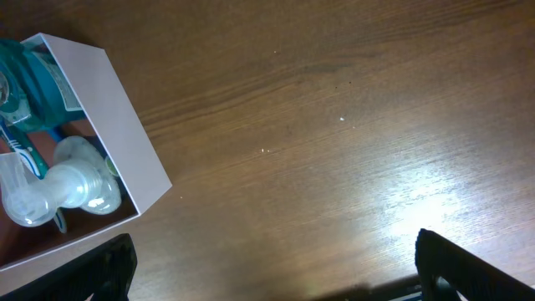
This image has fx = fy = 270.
Operator: lateral delta fingertips to the teal bottle near [39, 105]
Robot: My estimate is 7.5 inches left.
Operator: To aim straight at the teal bottle near [39, 105], how far up or down in the end effector's frame should the gripper travel?
Robot: Roughly 0.4 inches up.
Operator: How far should I advance the hand so its fingertips are level with the teal bottle near [39, 105]?
Robot: Estimated 5.9 inches.
